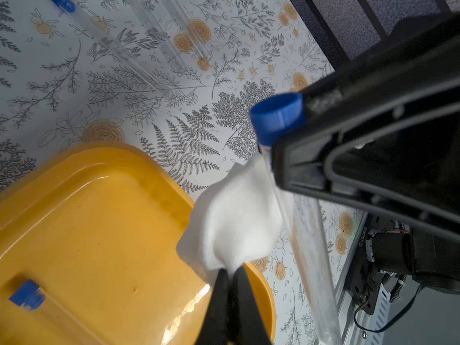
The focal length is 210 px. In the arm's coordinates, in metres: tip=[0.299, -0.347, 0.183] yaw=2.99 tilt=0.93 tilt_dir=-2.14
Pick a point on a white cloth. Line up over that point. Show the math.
White cloth: pixel (233, 230)
Going straight down, the gripper lands at: (157, 254)
Error right in the picture ≈ -0.003 m
Error up in the picture ≈ 0.018 m
Picture right, in the arm's axes = (cos(yaw), sin(yaw)) = (cos(2.99), sin(2.99)) = (-0.989, 0.151)
Picture up, in the arm's axes = (-sin(yaw), cos(yaw)) = (-0.151, -0.989)
Move = error right * picture right + error up * picture up = -0.003 * (-0.989, 0.151) + 0.018 * (-0.151, -0.989) = (0.000, -0.018) m
Target = tip + move = (0.299, -0.347) + (0.000, -0.018) = (0.299, -0.365) m
Length of the move = sqrt(0.000^2 + (-0.018)^2) = 0.018 m
Lined up before moving (within 0.02 m)? 0.018 < 0.02, so yes
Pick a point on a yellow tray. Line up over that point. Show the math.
Yellow tray: pixel (84, 228)
Going straight down, the gripper lands at: (157, 254)
Error right in the picture ≈ -0.072 m
Error up in the picture ≈ 0.024 m
Picture right, in the arm's axes = (cos(yaw), sin(yaw)) = (cos(2.99), sin(2.99)) = (-0.989, 0.151)
Picture up, in the arm's axes = (-sin(yaw), cos(yaw)) = (-0.151, -0.989)
Move = error right * picture right + error up * picture up = -0.072 * (-0.989, 0.151) + 0.024 * (-0.151, -0.989) = (0.068, -0.035) m
Target = tip + move = (0.299, -0.347) + (0.068, -0.035) = (0.367, -0.382) m
Length of the move = sqrt(0.068^2 + (-0.035)^2) = 0.076 m
Lined up before moving (within 0.02 m)? 0.076 >= 0.02, so no
